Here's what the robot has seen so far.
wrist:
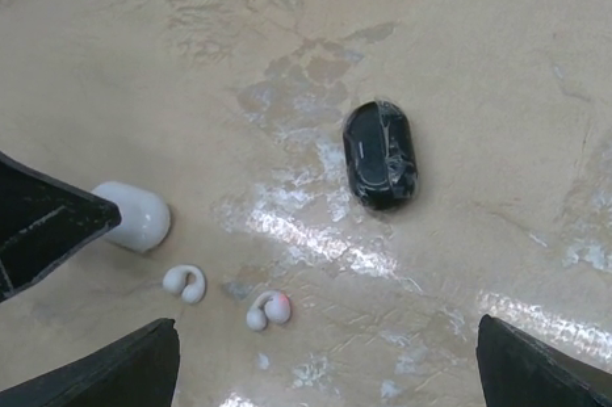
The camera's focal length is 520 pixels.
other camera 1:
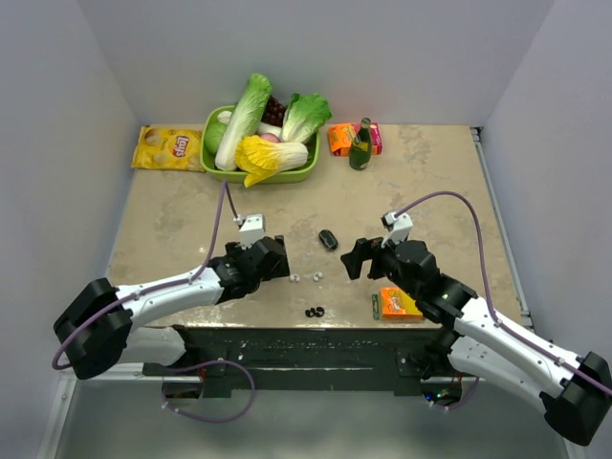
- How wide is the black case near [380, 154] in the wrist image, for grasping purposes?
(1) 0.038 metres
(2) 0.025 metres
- (1) 0.038 metres
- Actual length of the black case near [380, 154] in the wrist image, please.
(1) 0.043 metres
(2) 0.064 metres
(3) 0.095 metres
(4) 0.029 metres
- (2) 0.064 metres
